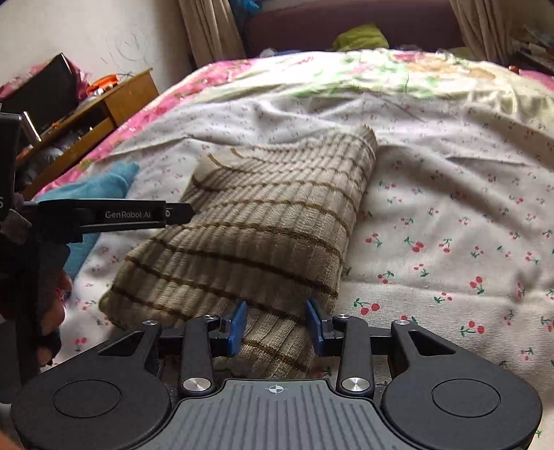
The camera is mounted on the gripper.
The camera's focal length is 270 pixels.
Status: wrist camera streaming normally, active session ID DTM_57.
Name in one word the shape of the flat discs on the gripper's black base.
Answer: Round
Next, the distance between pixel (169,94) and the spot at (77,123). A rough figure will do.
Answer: 59 centimeters
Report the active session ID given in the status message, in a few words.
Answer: DTM_57
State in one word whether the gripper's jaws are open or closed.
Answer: Open
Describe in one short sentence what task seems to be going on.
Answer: A striped cloth or garment is being handled on a bed, perhaps to fold it.
